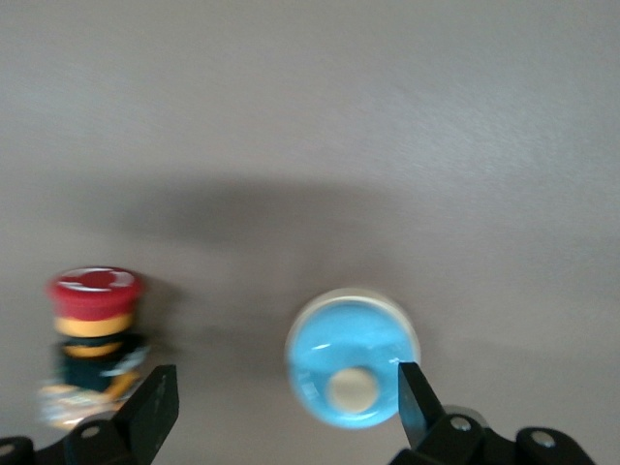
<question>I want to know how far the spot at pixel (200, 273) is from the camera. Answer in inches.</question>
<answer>7.7 in</answer>
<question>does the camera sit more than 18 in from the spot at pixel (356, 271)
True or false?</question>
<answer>false</answer>
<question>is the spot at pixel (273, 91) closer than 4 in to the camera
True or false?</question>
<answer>false</answer>
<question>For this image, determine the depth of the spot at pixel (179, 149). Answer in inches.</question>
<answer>7.4 in</answer>
